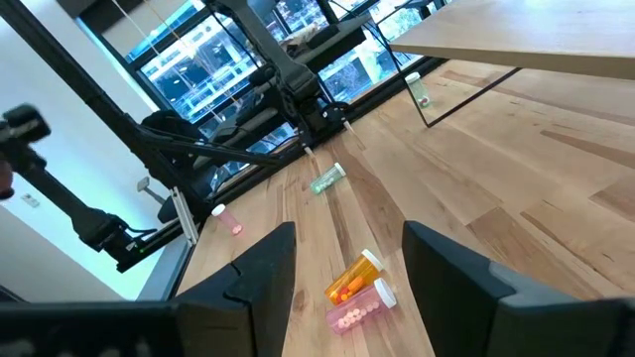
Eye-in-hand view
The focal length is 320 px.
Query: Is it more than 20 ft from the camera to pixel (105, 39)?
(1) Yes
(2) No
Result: 2
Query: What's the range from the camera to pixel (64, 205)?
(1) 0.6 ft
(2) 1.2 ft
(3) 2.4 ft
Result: 3
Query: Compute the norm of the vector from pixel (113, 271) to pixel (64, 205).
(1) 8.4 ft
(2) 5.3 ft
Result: 1
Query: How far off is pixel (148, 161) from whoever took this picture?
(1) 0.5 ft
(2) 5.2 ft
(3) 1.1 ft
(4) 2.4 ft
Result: 4
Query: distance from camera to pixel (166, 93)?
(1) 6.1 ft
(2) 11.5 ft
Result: 2
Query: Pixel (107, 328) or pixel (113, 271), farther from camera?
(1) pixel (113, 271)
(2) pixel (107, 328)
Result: 1
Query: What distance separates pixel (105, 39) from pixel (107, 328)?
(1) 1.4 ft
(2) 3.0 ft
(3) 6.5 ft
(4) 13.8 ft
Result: 4
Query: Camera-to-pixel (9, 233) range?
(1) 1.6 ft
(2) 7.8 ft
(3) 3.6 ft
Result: 2
